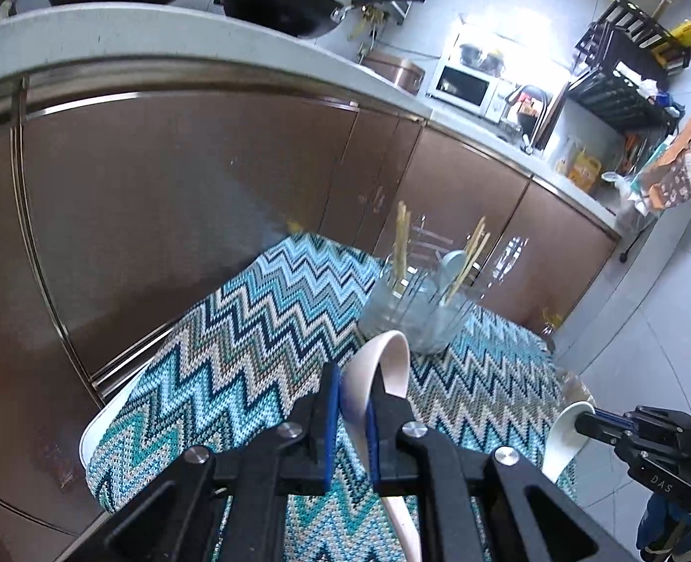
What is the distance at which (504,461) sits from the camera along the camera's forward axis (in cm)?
6.0

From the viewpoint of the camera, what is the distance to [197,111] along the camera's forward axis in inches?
9.58

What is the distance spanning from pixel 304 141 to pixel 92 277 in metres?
0.36

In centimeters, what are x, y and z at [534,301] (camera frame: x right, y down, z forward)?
(79.1, 8.2, 109.2)

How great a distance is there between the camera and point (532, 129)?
1187 millimetres

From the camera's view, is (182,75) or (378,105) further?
(378,105)

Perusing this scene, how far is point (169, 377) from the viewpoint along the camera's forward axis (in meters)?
0.27

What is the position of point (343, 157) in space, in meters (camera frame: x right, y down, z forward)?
(-0.006, -0.262, 0.602)

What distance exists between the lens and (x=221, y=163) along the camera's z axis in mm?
319

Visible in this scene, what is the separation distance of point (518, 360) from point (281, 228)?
50.1 cm

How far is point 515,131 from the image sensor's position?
122.9cm

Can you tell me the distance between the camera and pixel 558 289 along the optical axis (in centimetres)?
102.1

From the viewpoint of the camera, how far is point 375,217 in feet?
3.63

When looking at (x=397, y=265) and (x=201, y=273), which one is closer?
(x=397, y=265)

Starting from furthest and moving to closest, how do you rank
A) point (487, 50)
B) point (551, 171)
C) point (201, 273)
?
point (487, 50) → point (551, 171) → point (201, 273)

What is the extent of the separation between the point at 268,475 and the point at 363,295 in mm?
442

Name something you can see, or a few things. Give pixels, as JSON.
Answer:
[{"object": "pale pink spoon", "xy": [386, 354]}]

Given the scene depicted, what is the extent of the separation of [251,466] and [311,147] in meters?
0.49
